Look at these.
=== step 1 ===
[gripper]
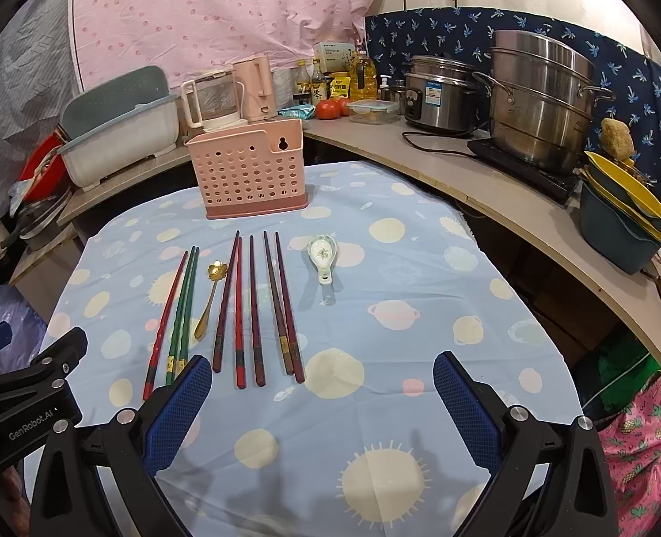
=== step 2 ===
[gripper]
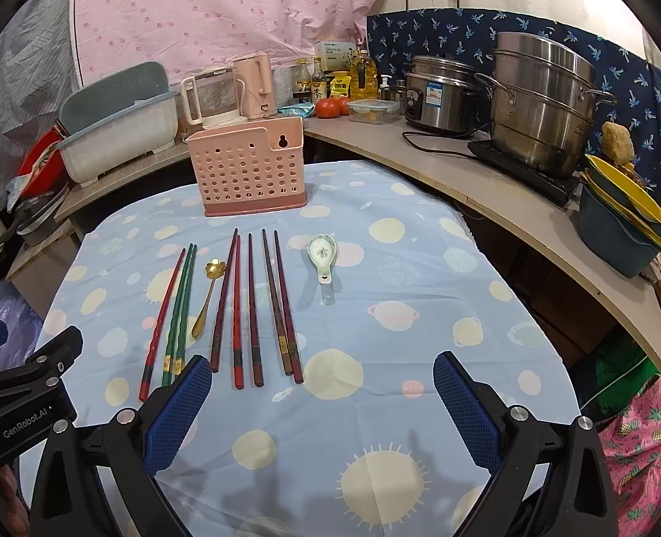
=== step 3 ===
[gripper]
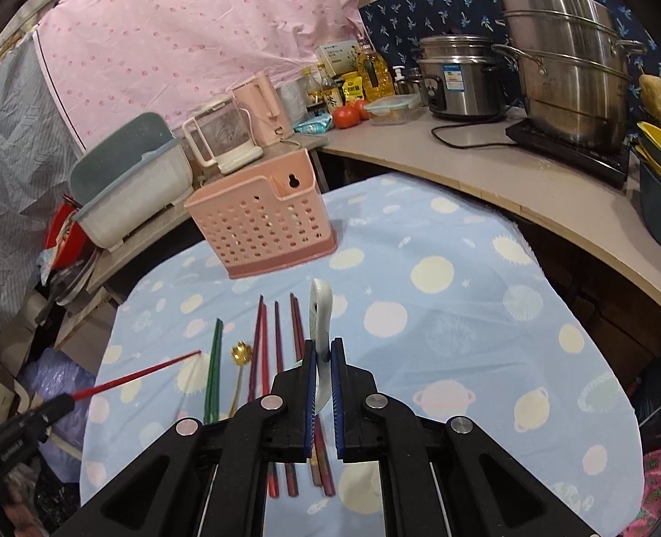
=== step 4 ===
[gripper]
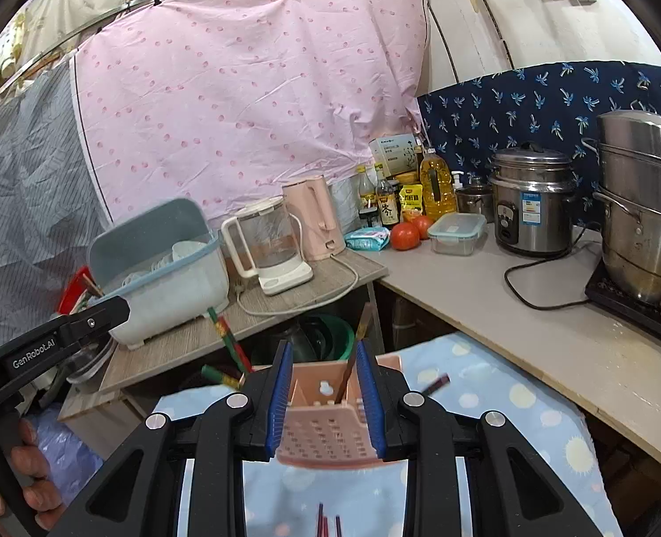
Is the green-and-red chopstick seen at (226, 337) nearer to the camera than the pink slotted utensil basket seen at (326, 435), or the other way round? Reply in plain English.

The pink slotted utensil basket is nearer.

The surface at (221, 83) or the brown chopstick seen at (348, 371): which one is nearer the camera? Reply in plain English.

That would be the brown chopstick seen at (348, 371).

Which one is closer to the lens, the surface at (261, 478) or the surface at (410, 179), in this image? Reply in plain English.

The surface at (261, 478), it seems.

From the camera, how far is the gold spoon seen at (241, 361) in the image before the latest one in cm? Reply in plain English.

It's about 29.0 cm away.

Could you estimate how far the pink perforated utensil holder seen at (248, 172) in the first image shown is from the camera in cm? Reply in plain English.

About 40.4 cm from the camera.

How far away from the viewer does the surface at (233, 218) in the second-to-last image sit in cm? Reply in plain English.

35.5 cm, roughly.

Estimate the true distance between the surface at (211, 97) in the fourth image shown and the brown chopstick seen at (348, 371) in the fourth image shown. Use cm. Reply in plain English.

I'd say 87.6 cm.

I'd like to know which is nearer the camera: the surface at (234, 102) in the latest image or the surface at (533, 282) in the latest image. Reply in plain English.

The surface at (533, 282) in the latest image, it seems.

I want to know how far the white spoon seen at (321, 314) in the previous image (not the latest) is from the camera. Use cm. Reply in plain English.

About 10.5 cm.

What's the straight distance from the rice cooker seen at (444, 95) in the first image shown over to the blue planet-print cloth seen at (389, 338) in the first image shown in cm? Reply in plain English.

Close to 75.5 cm.

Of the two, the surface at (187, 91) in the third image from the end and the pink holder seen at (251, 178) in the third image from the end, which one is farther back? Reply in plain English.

The surface at (187, 91) in the third image from the end is deeper.

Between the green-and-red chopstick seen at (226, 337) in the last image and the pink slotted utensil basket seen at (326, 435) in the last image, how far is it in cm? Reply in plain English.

It comes to 16.3 cm.

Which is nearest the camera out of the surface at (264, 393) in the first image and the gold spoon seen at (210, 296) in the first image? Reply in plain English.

The surface at (264, 393) in the first image is in front.

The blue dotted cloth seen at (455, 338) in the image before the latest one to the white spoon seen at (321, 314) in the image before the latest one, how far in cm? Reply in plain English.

Looks like 19.0 cm.

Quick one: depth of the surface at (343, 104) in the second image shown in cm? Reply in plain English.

The depth is 89.0 cm.

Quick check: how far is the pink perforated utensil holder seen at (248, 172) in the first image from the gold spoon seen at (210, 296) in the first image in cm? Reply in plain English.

Looks like 21.0 cm.

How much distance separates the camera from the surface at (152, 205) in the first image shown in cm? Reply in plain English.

About 53.1 cm from the camera.

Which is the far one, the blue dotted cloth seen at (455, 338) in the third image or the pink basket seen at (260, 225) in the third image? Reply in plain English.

The farther one is the pink basket.

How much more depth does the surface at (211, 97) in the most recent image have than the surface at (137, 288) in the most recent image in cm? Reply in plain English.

Roughly 16.5 cm.

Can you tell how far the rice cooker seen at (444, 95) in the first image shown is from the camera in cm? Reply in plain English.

It's 64.3 cm away.

